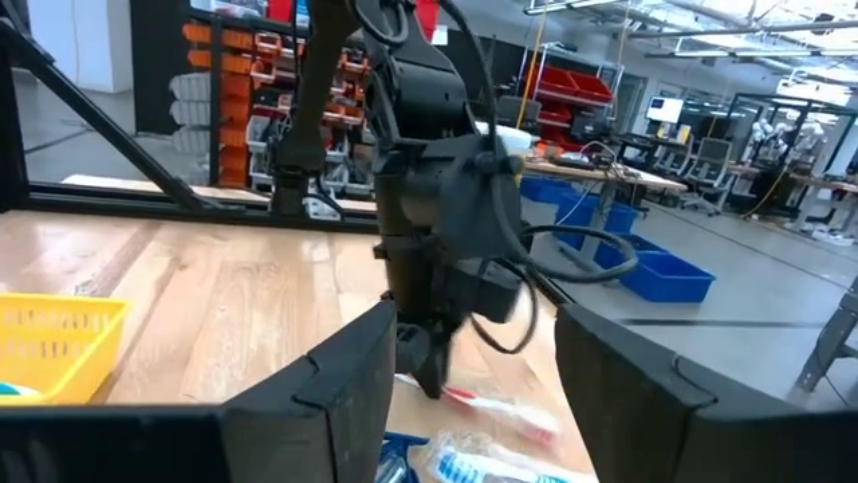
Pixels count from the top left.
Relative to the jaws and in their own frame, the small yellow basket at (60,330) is 0.291 m to the left, 0.120 m down and 0.184 m forward.
